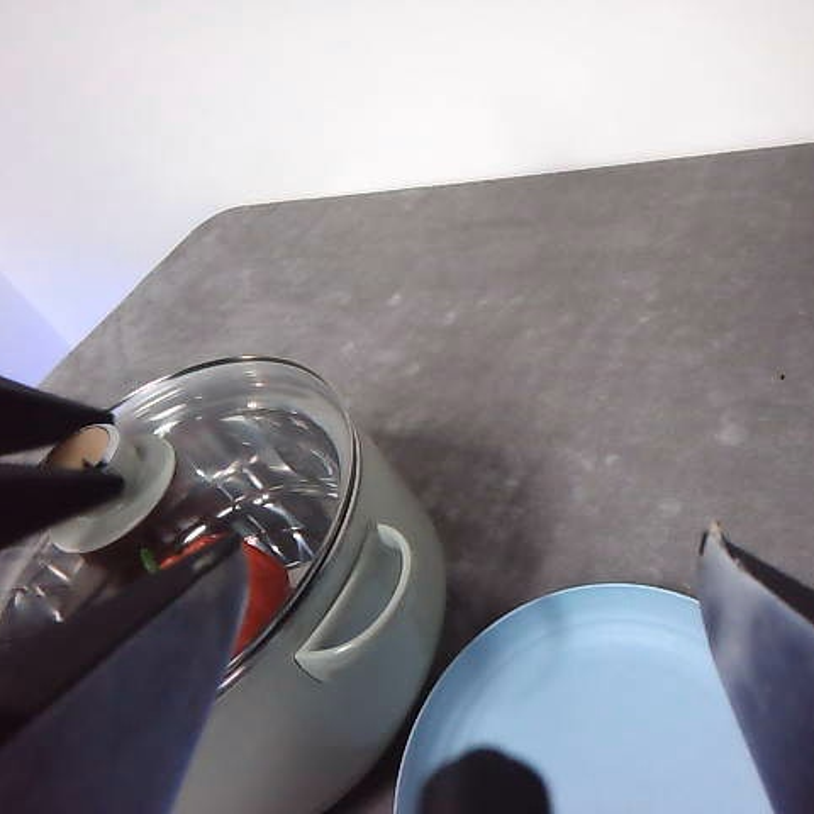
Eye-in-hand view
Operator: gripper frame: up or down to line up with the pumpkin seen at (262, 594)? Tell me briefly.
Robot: The gripper should go down.
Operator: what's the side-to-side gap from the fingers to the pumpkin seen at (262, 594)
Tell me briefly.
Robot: 112 mm to the left, approximately.
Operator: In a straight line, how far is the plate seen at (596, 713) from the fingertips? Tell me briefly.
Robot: My estimate: 294 mm.
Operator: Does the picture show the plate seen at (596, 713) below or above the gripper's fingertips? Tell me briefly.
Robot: In the picture, the plate seen at (596, 713) is below the gripper's fingertips.
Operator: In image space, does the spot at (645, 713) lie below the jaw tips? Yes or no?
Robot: Yes.
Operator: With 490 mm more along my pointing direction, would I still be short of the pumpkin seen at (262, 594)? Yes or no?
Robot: no
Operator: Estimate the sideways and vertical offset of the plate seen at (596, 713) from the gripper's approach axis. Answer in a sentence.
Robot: The gripper should go 63 mm to the right and 215 mm down.
